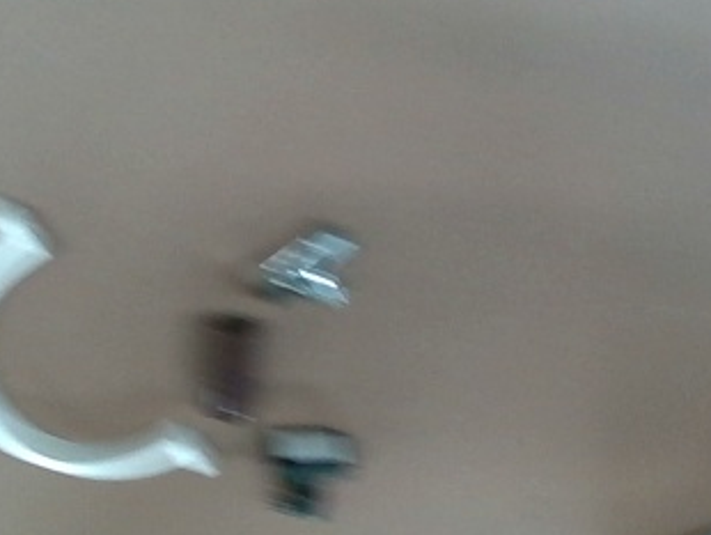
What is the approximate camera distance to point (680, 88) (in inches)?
21.68

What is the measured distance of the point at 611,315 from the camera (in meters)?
0.60

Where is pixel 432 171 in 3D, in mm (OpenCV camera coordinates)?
(47, -58, 539)

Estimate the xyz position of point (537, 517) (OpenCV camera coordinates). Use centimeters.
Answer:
(13.7, 18.7, 66.0)

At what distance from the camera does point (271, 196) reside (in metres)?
0.53

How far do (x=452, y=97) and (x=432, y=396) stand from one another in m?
0.20

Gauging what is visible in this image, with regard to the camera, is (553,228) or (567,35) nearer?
(567,35)

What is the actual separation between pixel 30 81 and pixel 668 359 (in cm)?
45.5

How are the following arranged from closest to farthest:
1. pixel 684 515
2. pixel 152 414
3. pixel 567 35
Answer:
pixel 567 35 < pixel 152 414 < pixel 684 515

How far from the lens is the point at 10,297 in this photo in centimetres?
51.8

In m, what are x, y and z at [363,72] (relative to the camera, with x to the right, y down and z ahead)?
(0.005, -0.111, 0.508)

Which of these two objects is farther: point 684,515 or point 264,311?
point 684,515

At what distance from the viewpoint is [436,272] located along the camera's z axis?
565 mm

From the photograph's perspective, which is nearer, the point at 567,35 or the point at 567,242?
the point at 567,35

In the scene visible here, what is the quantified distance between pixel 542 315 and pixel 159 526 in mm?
292

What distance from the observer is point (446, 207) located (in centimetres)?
54.9

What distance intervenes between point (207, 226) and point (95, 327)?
0.299 feet

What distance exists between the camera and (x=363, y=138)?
1.716ft

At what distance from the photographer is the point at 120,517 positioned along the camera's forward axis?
58.8cm

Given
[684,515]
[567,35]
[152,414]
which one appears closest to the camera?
[567,35]

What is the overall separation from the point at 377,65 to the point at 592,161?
15.4 cm

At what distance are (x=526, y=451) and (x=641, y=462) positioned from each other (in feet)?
0.32

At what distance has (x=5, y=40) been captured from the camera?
466mm
